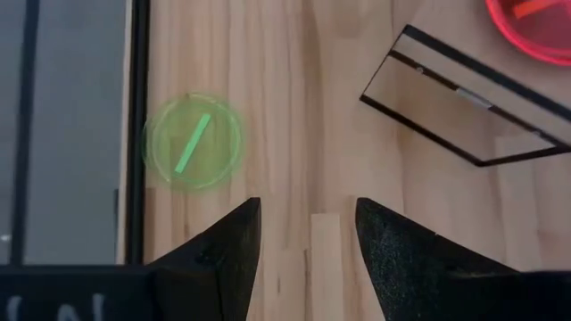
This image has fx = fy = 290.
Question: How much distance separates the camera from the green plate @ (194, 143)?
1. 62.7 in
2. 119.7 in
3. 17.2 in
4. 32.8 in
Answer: 3

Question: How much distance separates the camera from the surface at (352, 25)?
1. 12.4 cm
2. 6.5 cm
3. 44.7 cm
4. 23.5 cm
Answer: 3

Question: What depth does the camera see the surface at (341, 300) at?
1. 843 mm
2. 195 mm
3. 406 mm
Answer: 3

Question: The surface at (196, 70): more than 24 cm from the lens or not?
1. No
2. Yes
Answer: 2

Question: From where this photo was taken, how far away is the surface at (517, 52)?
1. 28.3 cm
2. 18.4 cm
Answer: 1

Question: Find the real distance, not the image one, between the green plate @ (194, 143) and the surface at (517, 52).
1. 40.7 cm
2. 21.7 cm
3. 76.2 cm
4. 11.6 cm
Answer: 1

